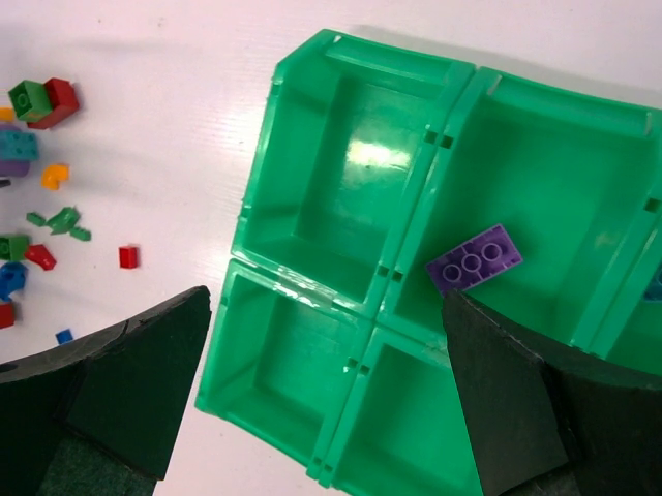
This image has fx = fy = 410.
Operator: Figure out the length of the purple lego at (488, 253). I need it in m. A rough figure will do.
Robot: 0.06 metres
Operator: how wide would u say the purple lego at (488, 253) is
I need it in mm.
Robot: 32 millimetres
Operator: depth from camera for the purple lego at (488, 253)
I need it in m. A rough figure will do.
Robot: 0.30 metres
